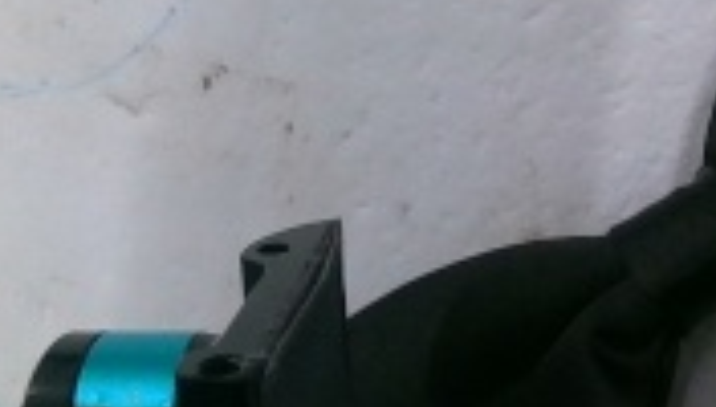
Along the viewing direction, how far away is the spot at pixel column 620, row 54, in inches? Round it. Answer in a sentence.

The spot at pixel column 620, row 54 lies at roughly 5 in from the camera.

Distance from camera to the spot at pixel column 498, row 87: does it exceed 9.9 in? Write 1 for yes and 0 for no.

0

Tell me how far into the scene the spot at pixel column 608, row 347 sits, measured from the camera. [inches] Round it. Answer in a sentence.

The image puts the spot at pixel column 608, row 347 at a depth of 4 in.

